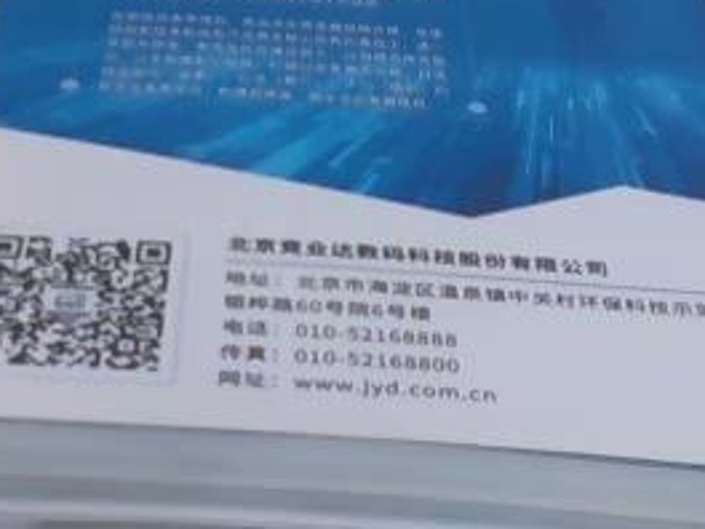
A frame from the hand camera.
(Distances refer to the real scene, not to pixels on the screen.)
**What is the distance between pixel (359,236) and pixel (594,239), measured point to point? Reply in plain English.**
Somewhere around 4cm.

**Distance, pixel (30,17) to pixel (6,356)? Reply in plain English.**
They're about 8cm apart.

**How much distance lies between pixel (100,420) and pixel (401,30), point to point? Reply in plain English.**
~10cm

